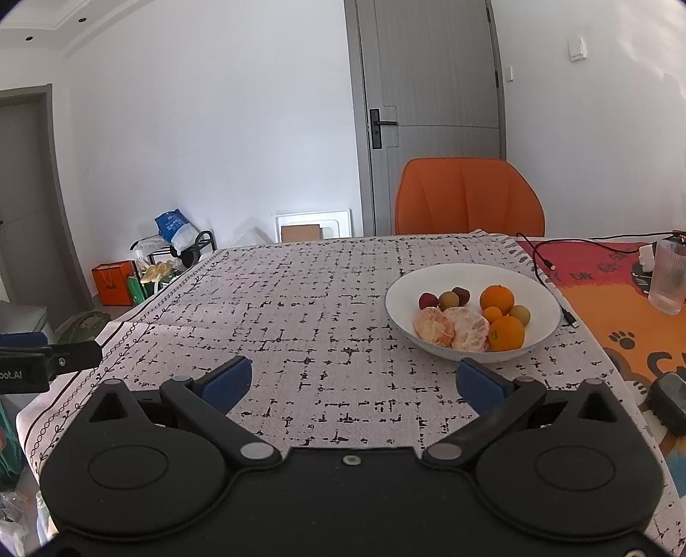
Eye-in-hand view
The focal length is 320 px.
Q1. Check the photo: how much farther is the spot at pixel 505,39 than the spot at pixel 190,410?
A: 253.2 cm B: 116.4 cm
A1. B

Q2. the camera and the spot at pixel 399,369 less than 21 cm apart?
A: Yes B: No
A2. B

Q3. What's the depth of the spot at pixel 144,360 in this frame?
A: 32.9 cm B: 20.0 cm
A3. A

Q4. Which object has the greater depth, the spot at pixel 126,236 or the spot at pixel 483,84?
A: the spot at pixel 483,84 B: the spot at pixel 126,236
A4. B

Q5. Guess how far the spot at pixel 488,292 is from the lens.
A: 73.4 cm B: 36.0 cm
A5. B

